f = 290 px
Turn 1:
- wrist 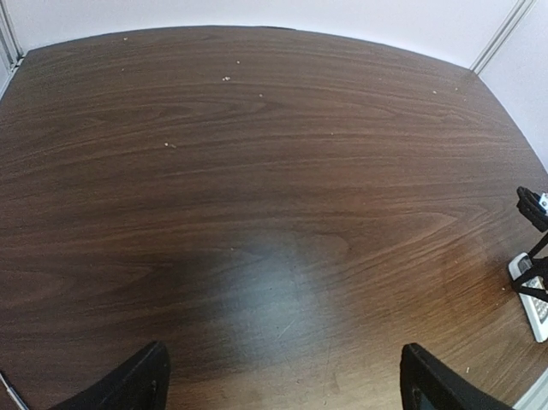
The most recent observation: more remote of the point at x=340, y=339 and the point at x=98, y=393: the point at x=340, y=339
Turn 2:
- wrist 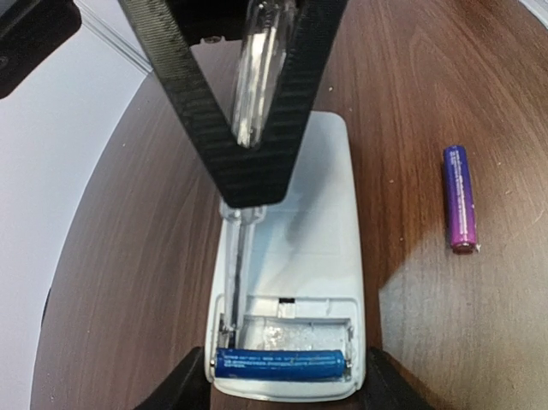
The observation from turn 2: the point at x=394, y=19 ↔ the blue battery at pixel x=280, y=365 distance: 23.7 centimetres
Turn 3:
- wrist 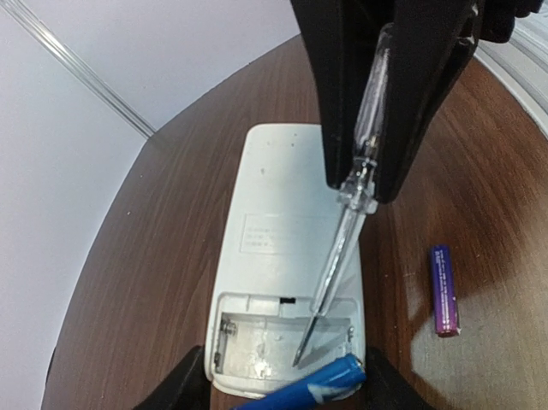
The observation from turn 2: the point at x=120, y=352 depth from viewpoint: 18.8 centimetres
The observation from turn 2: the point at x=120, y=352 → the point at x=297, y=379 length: 18.0 centimetres
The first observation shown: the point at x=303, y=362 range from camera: 21.8 centimetres
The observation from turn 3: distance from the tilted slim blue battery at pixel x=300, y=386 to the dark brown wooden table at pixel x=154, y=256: 28.0 centimetres
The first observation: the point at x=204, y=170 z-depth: 28.6 centimetres
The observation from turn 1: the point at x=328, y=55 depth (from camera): 45.7 centimetres
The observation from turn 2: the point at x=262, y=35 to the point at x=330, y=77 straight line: 13.7 centimetres
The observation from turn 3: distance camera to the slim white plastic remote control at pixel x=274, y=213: 11.4 centimetres
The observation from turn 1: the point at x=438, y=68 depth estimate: 57.9 centimetres
